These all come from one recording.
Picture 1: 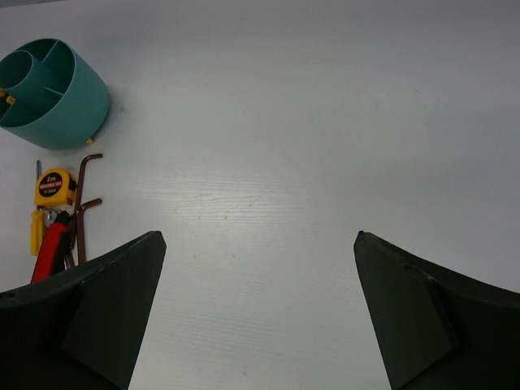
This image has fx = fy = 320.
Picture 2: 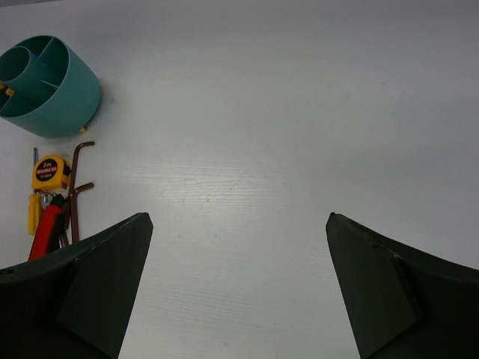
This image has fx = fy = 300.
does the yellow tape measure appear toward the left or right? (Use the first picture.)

Left.

